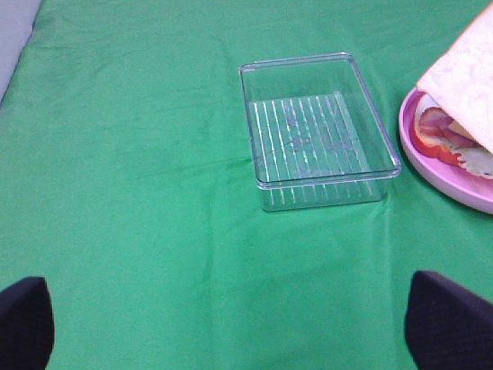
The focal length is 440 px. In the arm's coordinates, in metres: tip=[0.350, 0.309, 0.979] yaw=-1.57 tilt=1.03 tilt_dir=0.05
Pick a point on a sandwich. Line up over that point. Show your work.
Sandwich: at (467, 109)
Where the gripper would land: below the image
Gap right in the image ≈ 0.200 m
Gap up in the image ≈ 0.247 m
Image right, in the arm's axes = (cos(yaw), sin(yaw)) = (cos(-1.57), sin(-1.57)) = (0.001, -1.000)
Image up, in the arm's axes = (-sin(yaw), cos(yaw)) = (1.000, 0.001)
Move = gap right · image right + gap up · image up = 0.200 · (0.001, -1.000) + 0.247 · (1.000, 0.001) = (0.247, -0.200) m
Target = tip + move = (0.350, 0.309) + (0.247, -0.200) = (0.597, 0.109) m
Distance to move = √(0.247² + (-0.200)²) = 0.318 m
Lined up before moving (within 0.02 m)? 0.318 ≥ 0.02, so no
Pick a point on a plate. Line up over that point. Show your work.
Plate: at (479, 194)
Where the gripper would land: below the image
Gap right in the image ≈ 0.228 m
Gap up in the image ≈ 0.212 m
Image right, in the arm's axes = (cos(yaw), sin(yaw)) = (cos(-1.57), sin(-1.57)) = (0.001, -1.000)
Image up, in the arm's axes = (-sin(yaw), cos(yaw)) = (1.000, 0.001)
Move = gap right · image right + gap up · image up = 0.228 · (0.001, -1.000) + 0.212 · (1.000, 0.001) = (0.212, -0.228) m
Target = tip + move = (0.350, 0.309) + (0.212, -0.228) = (0.562, 0.081) m
Distance to move = √(0.212² + (-0.228)²) = 0.311 m
Lined up before moving (within 0.02 m)? 0.311 ≥ 0.02, so no
